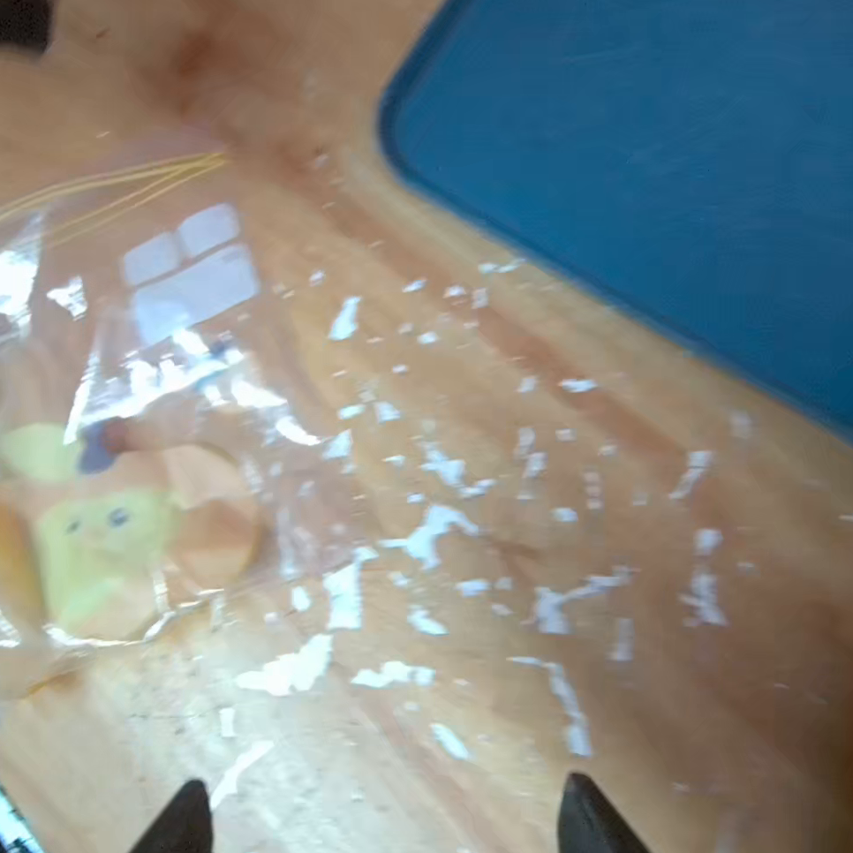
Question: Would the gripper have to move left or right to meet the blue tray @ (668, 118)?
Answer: right

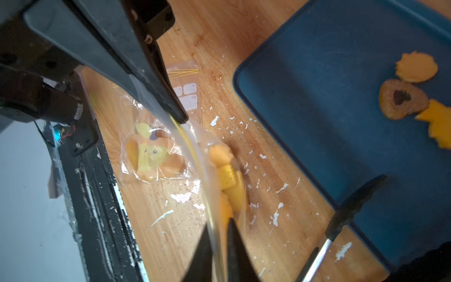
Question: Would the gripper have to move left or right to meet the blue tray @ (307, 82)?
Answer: right

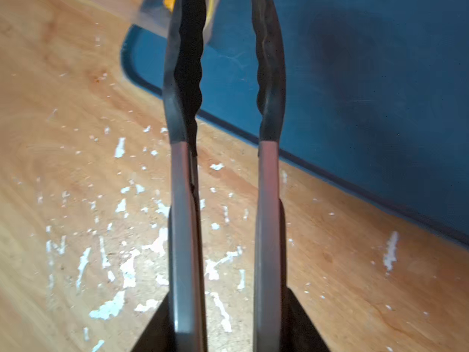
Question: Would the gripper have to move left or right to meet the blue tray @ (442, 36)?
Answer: right

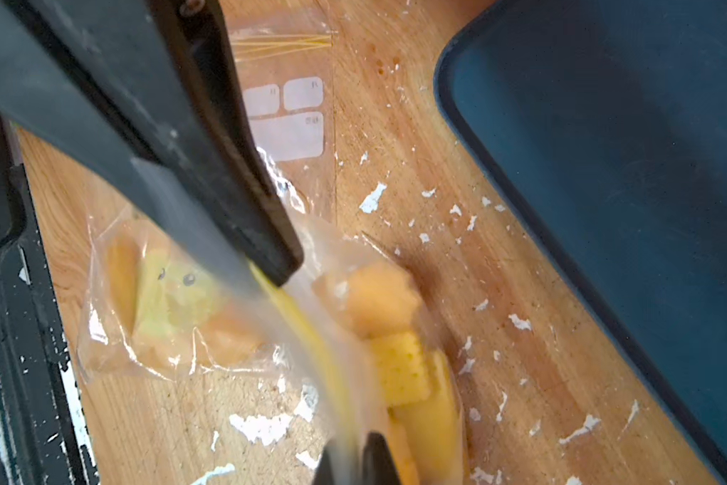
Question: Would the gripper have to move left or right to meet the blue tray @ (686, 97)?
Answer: right

